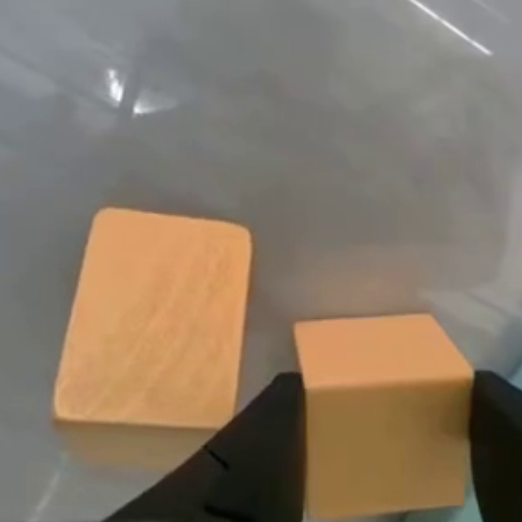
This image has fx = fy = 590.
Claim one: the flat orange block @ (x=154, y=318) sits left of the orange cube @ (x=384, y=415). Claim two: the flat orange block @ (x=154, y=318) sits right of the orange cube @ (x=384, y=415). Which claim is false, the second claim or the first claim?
the second claim
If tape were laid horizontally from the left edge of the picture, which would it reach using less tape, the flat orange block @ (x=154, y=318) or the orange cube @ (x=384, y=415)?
the flat orange block
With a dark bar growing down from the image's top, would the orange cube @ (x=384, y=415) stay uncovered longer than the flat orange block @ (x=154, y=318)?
yes
